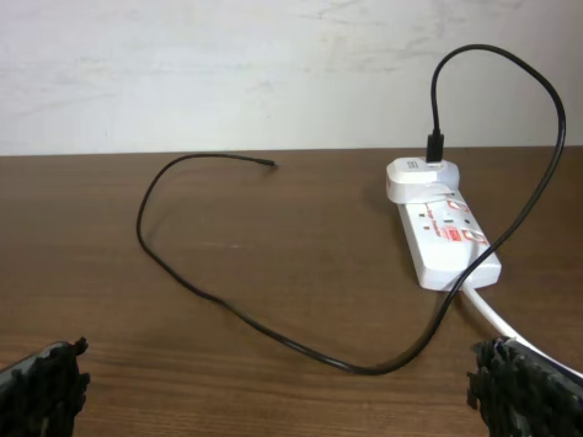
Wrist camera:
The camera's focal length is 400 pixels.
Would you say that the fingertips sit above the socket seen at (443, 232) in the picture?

no

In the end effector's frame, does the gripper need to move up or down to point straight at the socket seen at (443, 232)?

down

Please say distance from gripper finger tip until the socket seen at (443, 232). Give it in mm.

310

